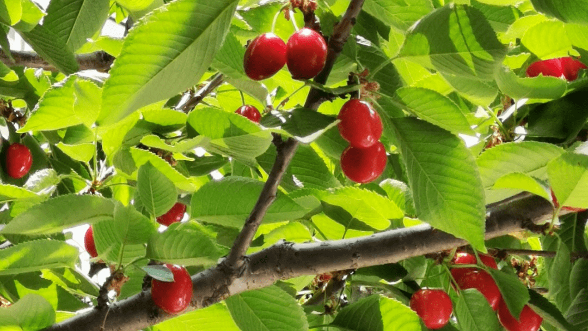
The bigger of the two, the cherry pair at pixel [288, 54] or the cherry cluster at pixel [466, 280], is the cherry cluster.
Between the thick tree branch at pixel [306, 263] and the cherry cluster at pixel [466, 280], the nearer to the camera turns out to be the thick tree branch.
